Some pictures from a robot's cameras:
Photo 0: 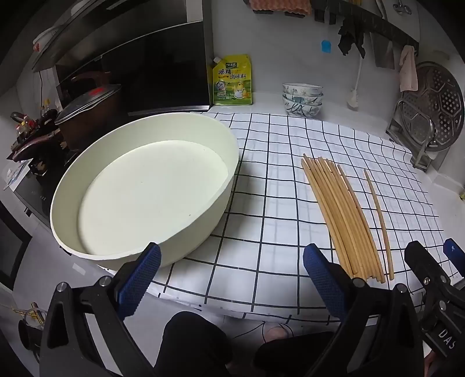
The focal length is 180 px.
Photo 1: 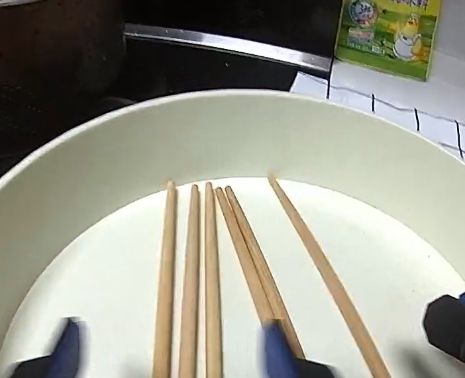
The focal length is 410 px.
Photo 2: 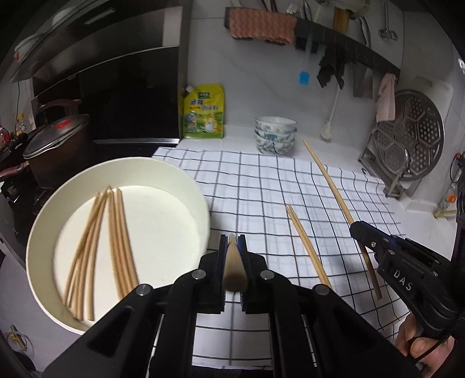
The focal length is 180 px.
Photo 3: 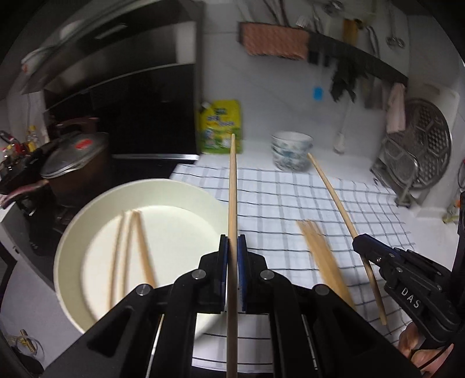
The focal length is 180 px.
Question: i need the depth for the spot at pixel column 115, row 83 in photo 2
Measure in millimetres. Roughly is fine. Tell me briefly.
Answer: Roughly 378 millimeters from the viewpoint.

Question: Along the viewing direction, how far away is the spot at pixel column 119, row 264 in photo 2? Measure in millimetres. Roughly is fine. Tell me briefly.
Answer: Maybe 185 millimeters.

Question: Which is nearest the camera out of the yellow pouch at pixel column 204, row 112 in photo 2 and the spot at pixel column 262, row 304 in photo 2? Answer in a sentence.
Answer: The closer one is the spot at pixel column 262, row 304 in photo 2.

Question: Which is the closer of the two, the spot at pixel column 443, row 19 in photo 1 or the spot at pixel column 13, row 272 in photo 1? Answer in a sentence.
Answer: The closer one is the spot at pixel column 13, row 272 in photo 1.

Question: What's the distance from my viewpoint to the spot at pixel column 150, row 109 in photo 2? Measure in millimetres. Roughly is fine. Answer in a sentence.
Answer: I'd estimate 448 millimeters.

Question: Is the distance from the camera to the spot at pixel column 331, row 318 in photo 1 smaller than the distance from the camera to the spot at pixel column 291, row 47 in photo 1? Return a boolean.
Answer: true

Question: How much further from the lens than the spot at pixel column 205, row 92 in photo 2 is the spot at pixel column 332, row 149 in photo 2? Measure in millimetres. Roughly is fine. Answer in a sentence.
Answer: The gap is 81 millimeters.

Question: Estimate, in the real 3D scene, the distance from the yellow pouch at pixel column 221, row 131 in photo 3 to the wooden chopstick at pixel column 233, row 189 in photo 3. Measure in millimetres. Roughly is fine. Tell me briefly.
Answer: Close to 432 millimeters.

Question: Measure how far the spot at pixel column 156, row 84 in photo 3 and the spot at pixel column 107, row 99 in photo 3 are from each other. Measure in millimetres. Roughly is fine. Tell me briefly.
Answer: Around 211 millimeters.

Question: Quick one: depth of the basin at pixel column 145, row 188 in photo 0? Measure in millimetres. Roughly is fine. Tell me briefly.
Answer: Roughly 244 millimeters.

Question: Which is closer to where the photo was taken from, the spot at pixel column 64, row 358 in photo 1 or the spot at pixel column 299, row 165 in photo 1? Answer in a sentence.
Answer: Pretty sure it's the spot at pixel column 64, row 358 in photo 1.

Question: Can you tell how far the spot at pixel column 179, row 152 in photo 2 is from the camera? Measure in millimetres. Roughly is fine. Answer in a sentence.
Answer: The depth is 440 millimeters.

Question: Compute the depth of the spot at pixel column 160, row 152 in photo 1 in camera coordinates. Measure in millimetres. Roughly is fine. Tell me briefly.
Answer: Depth: 223 millimeters.

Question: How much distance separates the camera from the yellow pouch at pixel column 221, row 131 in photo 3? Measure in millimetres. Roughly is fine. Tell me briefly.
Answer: Depth: 539 millimeters.

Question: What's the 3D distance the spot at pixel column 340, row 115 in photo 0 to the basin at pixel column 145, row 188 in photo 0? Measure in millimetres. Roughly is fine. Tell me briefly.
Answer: Around 619 millimeters, point to point.

